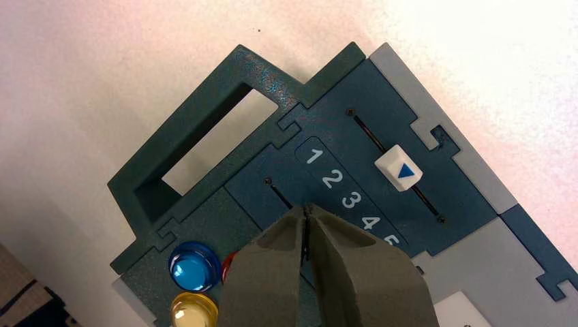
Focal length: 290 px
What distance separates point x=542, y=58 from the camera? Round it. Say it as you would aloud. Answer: Twenty centimetres.
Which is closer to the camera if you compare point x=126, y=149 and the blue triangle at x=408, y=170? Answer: The blue triangle at x=408, y=170.
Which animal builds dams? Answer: The beaver.
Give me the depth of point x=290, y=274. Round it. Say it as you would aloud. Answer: Seven centimetres.
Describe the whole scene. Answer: A dark task board with a carrying handle lies on a pale surface, seen from above at an angle. It has a blue button, a yellow button, part of something red, the numbers 1 to 5, and a white slider knob with a blue triangle in a slot. Dark gripper fingers reach in from the bottom and cover part of the board.
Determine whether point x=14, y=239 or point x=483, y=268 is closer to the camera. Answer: Point x=483, y=268.
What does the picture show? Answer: A robot gripper is over a dark board with colored buttons, sliders and a handle.
